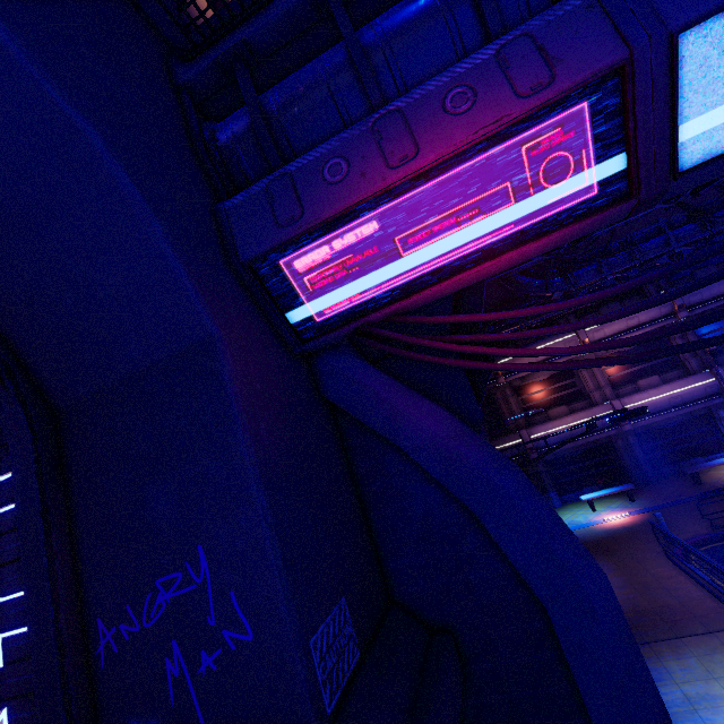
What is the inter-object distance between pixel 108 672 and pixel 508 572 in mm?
4825

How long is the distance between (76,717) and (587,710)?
557 cm

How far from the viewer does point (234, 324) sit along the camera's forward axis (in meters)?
4.25

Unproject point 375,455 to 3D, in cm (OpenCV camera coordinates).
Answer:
(21, 147, 571)

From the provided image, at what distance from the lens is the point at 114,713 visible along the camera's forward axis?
3723 millimetres

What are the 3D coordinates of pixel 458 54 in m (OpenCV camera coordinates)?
(1.20, -3.81, 4.50)

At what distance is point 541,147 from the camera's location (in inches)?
159

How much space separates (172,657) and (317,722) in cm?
159

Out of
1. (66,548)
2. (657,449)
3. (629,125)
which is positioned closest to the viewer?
(629,125)

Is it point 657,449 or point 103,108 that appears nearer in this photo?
point 103,108

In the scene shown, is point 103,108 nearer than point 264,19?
Yes

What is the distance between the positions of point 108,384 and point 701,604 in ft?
47.7

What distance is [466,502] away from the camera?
194 inches

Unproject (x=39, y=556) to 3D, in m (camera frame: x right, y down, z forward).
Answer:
(-3.50, 2.11, 3.93)

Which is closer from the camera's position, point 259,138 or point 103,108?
point 103,108

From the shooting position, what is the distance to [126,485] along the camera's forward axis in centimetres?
404

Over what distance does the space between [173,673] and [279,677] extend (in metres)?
1.20

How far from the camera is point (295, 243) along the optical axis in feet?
15.1

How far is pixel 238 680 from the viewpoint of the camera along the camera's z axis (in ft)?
11.0

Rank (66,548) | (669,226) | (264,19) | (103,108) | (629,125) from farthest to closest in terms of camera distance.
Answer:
(669,226) → (264,19) → (66,548) → (629,125) → (103,108)

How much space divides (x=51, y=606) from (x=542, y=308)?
6.53 metres

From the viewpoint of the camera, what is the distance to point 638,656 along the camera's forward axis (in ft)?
14.3

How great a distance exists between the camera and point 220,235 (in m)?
4.74
